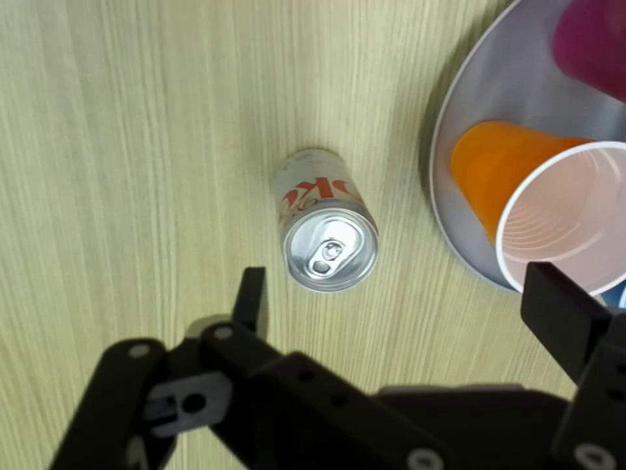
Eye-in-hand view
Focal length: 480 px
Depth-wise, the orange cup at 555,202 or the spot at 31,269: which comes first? orange cup at 555,202
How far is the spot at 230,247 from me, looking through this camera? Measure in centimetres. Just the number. 38.0
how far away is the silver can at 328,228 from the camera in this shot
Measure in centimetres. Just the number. 26.0
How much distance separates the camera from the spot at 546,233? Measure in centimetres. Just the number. 31.0
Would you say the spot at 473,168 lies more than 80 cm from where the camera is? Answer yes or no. no
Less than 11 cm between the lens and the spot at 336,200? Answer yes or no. no
